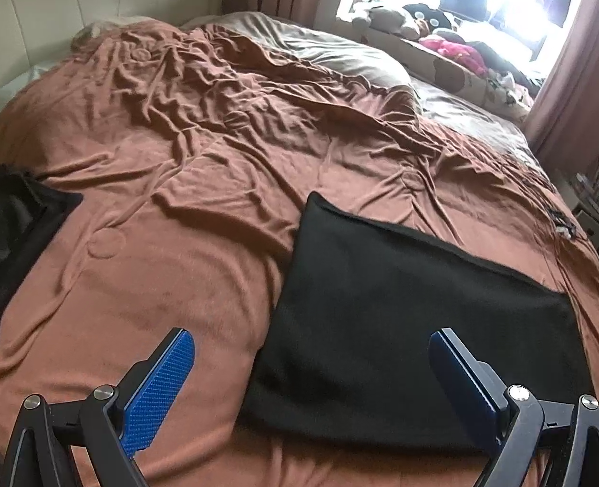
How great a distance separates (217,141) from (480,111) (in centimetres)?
132.1

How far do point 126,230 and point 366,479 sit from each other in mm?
383

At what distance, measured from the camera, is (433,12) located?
1374mm

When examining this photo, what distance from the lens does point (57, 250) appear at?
0.901 feet

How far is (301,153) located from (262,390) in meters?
0.432

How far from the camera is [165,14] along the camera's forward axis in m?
0.806

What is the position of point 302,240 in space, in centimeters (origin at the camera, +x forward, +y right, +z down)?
(36.2, 0.4, -0.4)

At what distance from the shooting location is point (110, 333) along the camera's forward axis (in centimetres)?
23.9

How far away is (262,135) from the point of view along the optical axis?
1.799 ft

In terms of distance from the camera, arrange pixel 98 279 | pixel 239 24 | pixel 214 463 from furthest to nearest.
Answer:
pixel 239 24 → pixel 98 279 → pixel 214 463

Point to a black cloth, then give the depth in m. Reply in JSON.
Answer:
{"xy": [407, 320], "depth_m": 0.315}

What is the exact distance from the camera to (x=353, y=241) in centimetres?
38.2

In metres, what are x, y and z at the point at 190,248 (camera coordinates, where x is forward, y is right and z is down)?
(0.332, -0.130, 0.005)

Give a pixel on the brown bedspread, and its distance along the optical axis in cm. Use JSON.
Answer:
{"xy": [192, 153], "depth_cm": 46.5}

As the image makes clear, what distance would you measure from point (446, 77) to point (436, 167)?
3.697 feet

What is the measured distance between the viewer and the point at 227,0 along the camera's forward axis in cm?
107.4

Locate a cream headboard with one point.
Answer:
(68, 10)

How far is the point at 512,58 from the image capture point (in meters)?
1.282

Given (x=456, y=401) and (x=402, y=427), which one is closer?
(x=456, y=401)

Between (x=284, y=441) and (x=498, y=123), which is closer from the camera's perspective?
(x=284, y=441)
